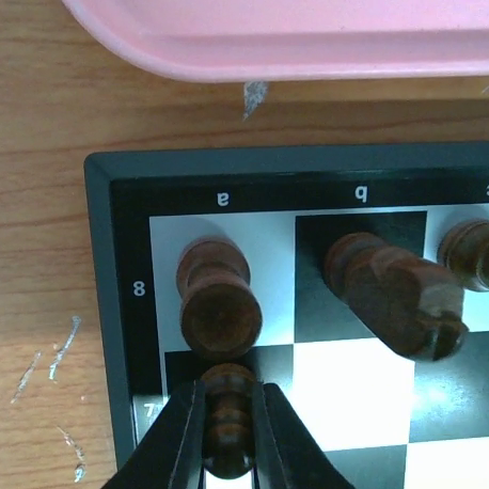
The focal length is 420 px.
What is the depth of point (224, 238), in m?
0.094
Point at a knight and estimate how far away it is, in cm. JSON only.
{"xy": [396, 294], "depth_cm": 6.8}
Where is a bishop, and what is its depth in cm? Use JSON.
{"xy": [487, 255], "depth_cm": 8.7}
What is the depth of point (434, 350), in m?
0.064
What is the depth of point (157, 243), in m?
0.094
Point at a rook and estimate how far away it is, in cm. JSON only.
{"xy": [218, 304], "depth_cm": 6.6}
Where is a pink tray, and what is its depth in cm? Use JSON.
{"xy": [316, 44], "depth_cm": 9.8}
